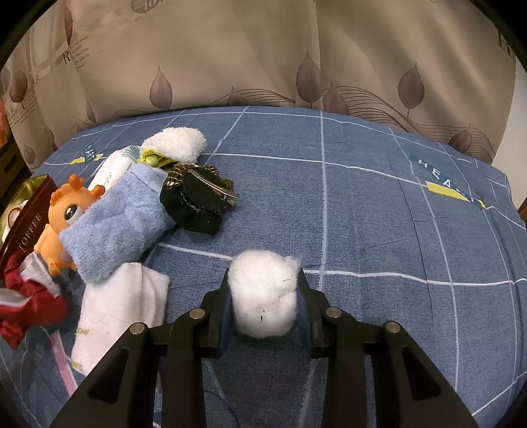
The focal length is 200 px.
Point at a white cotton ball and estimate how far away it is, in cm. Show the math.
Location: (262, 278)
Edges: (231, 292), (296, 295)
Span in pixels = sqrt((296 - 231)^2 + (295 - 292)^2) = 65 px
Actual span: about 3.1 cm
Depth = focal length * actual span / span in pixels = 200 * 3.1 / 65 = 9.5 cm
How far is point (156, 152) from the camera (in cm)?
15.9
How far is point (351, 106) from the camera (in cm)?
28.3
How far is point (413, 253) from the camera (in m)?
0.13
